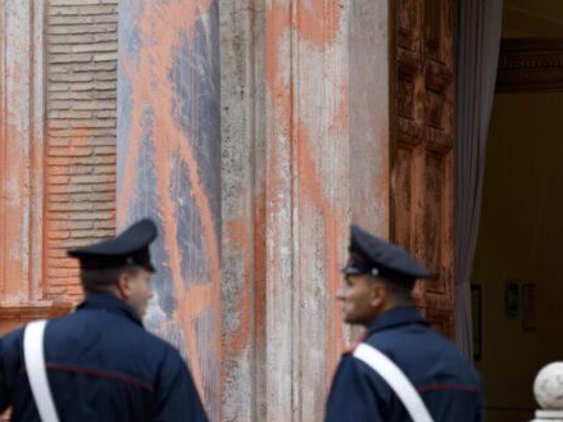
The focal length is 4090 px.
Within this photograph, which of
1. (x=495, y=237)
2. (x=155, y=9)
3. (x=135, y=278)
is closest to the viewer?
(x=135, y=278)

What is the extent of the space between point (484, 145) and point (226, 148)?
489 cm

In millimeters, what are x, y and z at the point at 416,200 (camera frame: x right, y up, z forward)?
(702, 53, 21329)

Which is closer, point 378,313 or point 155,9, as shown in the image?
point 378,313

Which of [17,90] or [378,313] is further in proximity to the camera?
[17,90]

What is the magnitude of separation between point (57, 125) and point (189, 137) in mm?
1667

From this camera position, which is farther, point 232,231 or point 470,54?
point 470,54

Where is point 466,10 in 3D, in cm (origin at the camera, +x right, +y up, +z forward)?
(112, 121, 2483)

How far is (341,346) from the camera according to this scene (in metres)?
19.6

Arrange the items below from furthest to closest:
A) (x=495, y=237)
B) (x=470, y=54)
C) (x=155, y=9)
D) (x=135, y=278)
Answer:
(x=495, y=237), (x=470, y=54), (x=155, y=9), (x=135, y=278)

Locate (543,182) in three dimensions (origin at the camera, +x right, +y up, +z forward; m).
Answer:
(1.89, 0.20, 29.48)

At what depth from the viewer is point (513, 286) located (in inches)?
1173

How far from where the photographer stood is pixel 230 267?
19876mm

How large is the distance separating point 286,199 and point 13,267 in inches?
62.5

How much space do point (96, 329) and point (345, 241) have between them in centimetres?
758

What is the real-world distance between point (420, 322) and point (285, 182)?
7.45m

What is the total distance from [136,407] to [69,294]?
8462 millimetres

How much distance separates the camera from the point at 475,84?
24.7 m

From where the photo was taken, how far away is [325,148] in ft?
64.6

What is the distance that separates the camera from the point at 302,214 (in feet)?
64.6

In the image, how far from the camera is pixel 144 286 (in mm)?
12389

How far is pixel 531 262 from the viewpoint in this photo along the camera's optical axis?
29705 millimetres

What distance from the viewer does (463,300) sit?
77.1 feet
